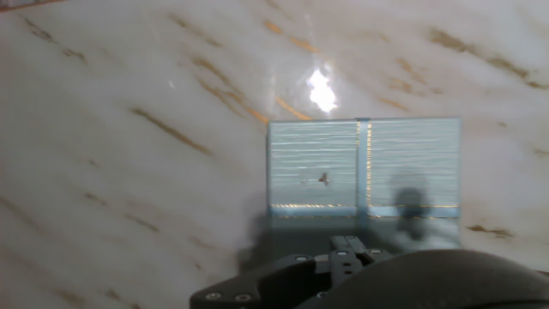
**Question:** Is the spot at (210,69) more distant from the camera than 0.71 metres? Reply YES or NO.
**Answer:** NO

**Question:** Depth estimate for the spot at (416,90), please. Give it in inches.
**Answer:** about 14.8 inches

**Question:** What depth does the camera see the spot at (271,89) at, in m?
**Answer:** about 0.378 metres

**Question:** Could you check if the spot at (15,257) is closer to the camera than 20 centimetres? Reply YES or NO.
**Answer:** NO

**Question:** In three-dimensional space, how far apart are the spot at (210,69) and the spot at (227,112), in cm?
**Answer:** about 4.5 centimetres

